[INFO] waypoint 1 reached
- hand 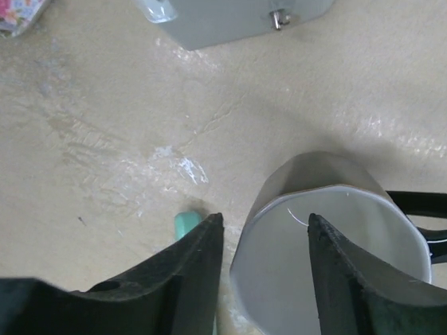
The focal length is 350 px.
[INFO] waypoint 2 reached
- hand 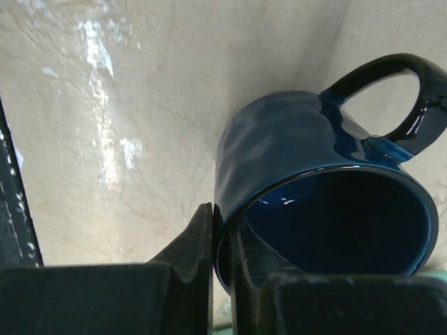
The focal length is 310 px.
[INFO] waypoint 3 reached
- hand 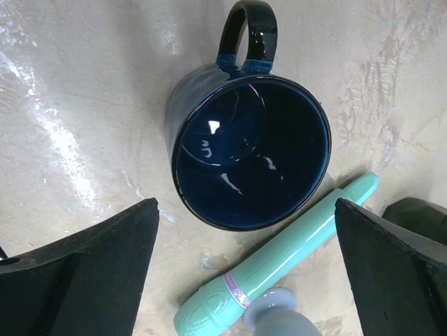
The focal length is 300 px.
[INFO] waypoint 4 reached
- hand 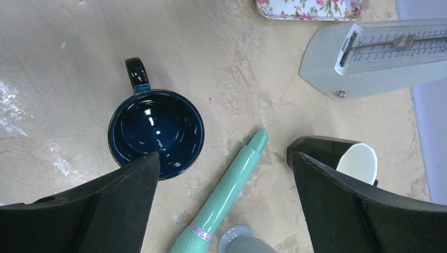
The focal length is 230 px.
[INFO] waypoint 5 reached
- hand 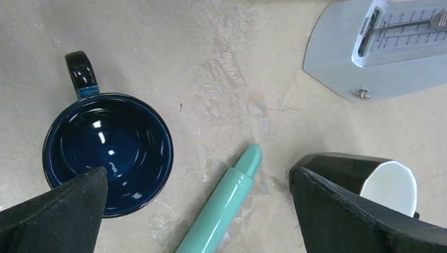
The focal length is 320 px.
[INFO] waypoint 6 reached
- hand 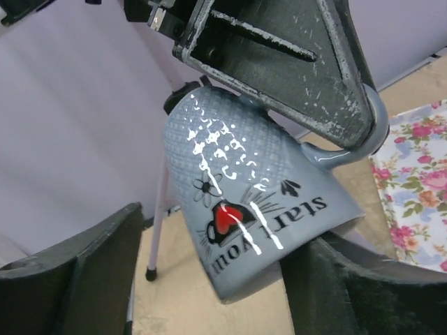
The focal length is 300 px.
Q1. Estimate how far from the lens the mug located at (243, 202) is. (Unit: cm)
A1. Roughly 10.8 cm

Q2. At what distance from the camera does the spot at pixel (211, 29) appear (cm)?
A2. Roughly 12.9 cm

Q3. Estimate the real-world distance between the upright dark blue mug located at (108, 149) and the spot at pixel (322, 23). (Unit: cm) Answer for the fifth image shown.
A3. Roughly 28.5 cm

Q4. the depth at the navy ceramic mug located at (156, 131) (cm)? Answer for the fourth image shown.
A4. Roughly 29.1 cm

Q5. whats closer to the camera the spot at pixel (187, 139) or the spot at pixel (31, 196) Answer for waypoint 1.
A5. The spot at pixel (187, 139)

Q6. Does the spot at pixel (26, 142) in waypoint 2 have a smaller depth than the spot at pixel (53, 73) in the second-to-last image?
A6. Yes

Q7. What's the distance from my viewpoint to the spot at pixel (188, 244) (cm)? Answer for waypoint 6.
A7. Roughly 55.0 cm

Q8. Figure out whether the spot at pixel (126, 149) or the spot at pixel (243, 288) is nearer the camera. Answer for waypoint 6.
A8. The spot at pixel (243, 288)

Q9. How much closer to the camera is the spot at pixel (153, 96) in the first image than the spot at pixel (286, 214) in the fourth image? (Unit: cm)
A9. 15.6 cm

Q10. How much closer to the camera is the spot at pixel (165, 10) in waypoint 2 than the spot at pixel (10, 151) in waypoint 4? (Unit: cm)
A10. 8.0 cm

